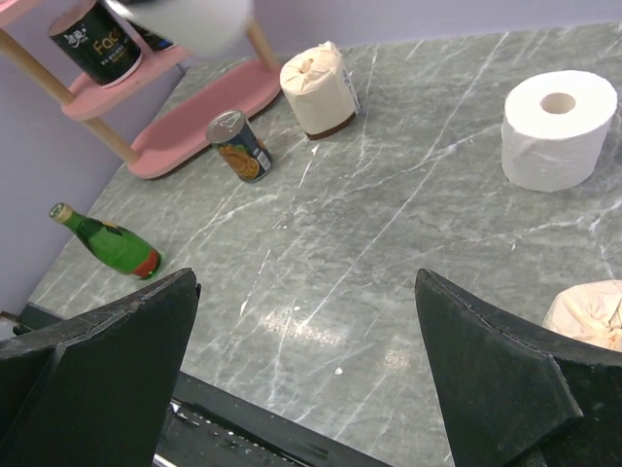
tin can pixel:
column 238, row 146
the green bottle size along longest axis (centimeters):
18.3
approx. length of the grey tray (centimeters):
Not in view
